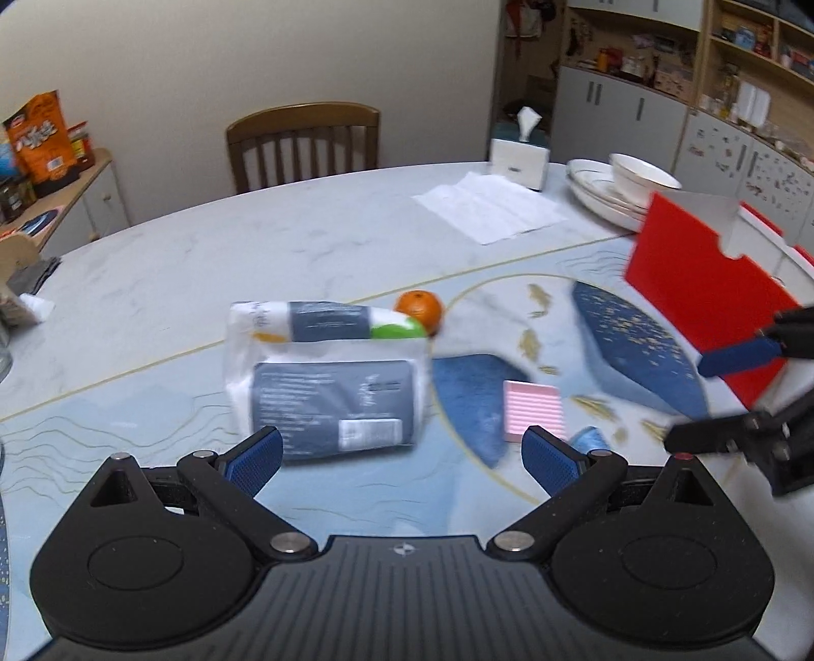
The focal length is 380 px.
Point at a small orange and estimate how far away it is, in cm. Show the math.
Pixel: (419, 304)
Endpoints: (403, 293), (440, 321)
Size in the image = sqrt((440 - 403)^2 + (321 - 293)^2) = 46 px
Physical size ≈ 3.5 cm
Distance from the camera = focal length * physical size / size in the image = 380 * 3.5 / 46 = 28.9 cm
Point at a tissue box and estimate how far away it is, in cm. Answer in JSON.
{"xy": [521, 161], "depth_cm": 50.8}
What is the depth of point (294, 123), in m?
0.95
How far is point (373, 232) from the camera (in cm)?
40.9
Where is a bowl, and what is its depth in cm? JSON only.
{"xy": [637, 180], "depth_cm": 40.9}
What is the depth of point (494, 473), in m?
0.21
